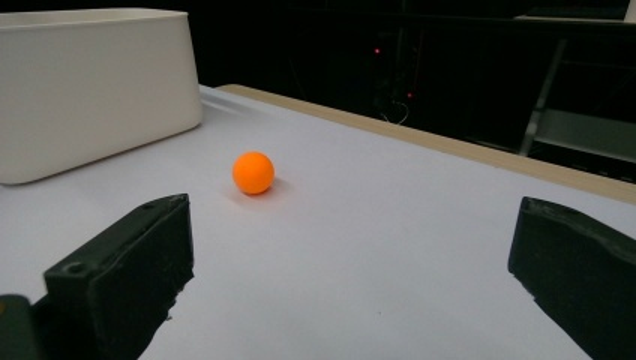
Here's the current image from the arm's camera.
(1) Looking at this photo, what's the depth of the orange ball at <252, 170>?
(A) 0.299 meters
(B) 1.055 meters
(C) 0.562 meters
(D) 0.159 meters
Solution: (A) 0.299 meters
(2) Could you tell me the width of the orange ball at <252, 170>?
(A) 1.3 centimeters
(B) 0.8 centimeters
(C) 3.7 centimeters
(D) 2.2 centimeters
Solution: (C) 3.7 centimeters
